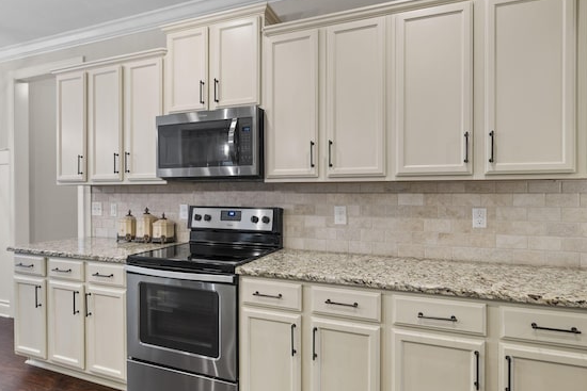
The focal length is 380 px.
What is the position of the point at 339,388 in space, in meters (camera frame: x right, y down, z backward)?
(0.23, 0.97, -1.93)

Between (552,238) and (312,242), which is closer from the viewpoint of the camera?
(552,238)

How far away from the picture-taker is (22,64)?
4.11 m

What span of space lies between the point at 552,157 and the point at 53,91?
4.95m

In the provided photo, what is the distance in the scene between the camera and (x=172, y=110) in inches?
108

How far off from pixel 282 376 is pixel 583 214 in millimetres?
1842

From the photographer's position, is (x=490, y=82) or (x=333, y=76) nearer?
(x=490, y=82)

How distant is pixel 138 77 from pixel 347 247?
2.01 metres

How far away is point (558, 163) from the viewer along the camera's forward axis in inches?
72.1

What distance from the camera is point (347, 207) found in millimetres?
2591

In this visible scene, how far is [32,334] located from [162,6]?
2.73 metres

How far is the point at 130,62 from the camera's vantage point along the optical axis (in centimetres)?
295

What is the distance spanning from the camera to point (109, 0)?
304 centimetres

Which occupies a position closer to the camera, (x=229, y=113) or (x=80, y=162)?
(x=229, y=113)

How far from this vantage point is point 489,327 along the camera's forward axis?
1.66 metres

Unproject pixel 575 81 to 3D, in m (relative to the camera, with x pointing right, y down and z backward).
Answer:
(1.35, -0.54, -1.80)

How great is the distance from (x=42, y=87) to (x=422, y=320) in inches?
186

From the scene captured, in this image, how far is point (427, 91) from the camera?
2.08 meters

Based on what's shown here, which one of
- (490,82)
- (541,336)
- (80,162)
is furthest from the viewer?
(80,162)

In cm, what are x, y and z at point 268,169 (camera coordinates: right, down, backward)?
(-16, -17, -249)

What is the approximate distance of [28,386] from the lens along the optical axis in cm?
273

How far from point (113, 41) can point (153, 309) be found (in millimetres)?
2547

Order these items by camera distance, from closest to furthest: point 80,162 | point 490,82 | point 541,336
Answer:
point 541,336, point 490,82, point 80,162
